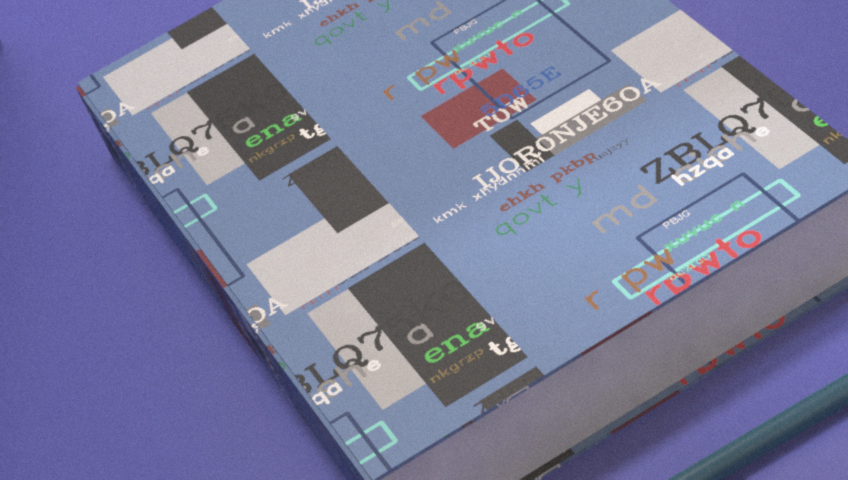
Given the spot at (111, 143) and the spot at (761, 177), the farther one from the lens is the spot at (111, 143).
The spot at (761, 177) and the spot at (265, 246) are 0.107 m apart.
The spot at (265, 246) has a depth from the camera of 0.477 m.
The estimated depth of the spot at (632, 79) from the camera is 0.480 m.
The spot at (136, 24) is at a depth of 0.603 m.
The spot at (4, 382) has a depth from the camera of 0.509 m.
